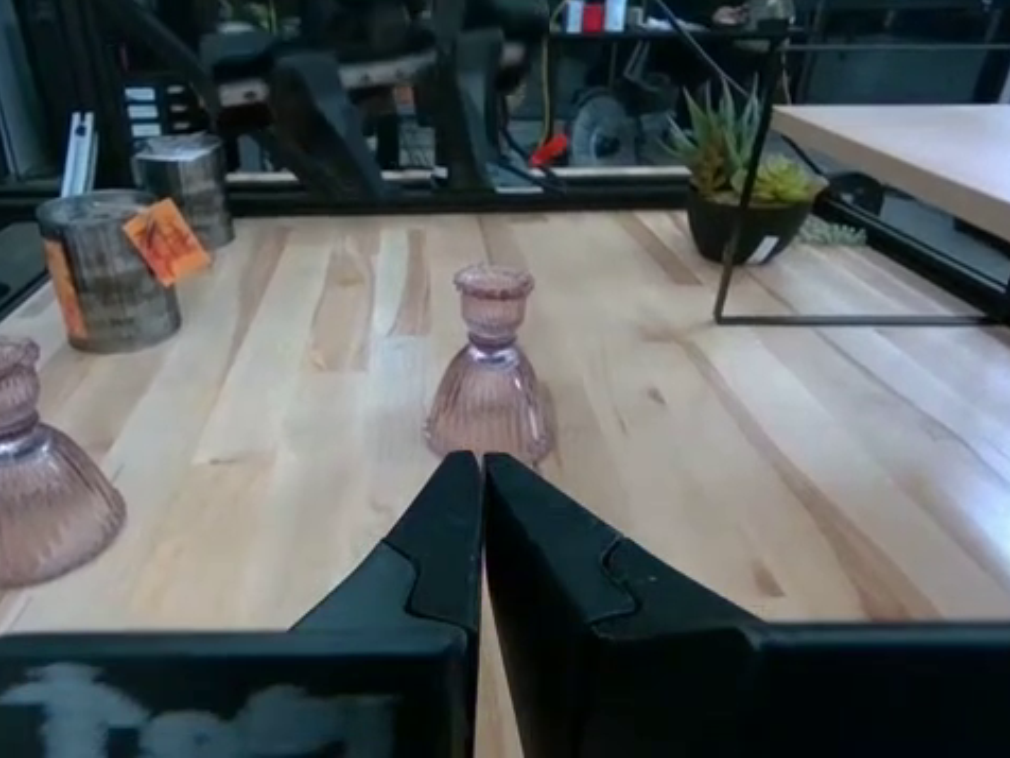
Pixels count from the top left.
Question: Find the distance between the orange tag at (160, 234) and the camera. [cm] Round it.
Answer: 44 cm

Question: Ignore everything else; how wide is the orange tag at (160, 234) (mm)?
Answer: 33 mm

